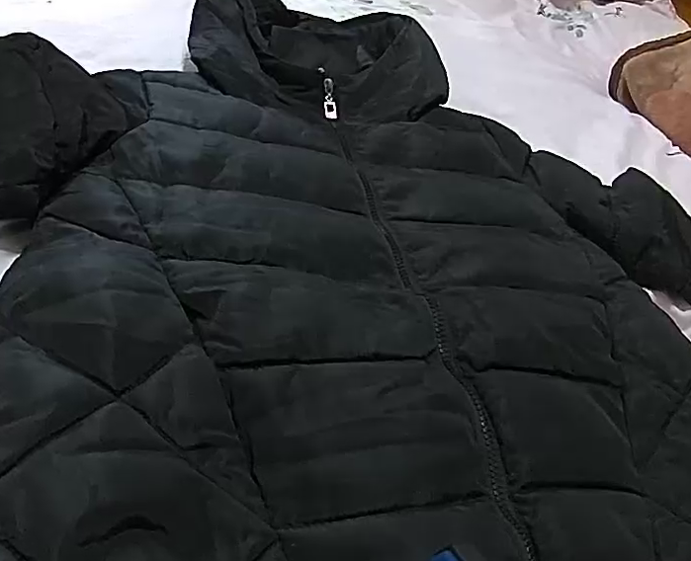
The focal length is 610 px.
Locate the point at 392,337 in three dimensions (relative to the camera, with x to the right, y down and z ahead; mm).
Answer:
(17, 20, 220)

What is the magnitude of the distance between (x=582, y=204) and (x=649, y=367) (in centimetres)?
14.5

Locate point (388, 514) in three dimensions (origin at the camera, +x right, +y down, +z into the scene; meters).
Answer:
(0.015, 0.066, 0.166)

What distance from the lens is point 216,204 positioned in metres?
0.257

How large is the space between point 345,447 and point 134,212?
130 millimetres

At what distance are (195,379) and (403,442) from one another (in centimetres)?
6.8

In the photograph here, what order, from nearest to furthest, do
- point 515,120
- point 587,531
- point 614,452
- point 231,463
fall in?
point 231,463
point 587,531
point 614,452
point 515,120

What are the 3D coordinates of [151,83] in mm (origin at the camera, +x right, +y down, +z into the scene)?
(-116, -130, 362)

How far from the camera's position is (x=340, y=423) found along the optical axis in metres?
0.184

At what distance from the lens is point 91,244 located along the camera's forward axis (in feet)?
0.676

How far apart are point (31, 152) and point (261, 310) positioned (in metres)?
0.169

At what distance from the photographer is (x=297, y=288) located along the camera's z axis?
22.2 centimetres

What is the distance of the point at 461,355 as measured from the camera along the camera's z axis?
0.226 m

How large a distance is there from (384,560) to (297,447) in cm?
4.2

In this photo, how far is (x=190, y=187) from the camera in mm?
267

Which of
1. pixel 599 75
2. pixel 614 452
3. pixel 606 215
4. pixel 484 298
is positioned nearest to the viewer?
pixel 614 452

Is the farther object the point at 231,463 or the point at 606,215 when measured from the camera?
the point at 606,215

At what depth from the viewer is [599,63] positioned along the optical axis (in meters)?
1.073

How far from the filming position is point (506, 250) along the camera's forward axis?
303 mm

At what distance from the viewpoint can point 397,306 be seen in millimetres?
235

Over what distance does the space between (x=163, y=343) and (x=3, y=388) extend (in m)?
0.050

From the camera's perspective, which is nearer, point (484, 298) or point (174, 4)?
point (484, 298)
